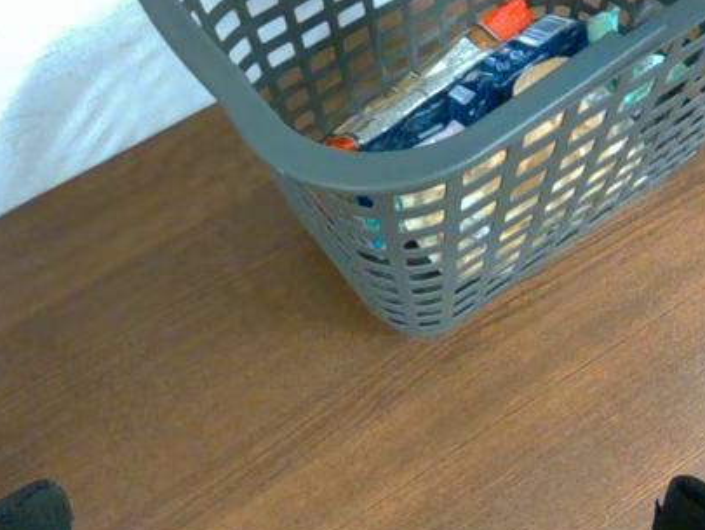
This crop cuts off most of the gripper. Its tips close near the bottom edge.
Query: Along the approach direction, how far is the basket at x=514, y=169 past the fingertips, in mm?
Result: 216
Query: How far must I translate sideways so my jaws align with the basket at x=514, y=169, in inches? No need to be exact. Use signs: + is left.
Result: -3
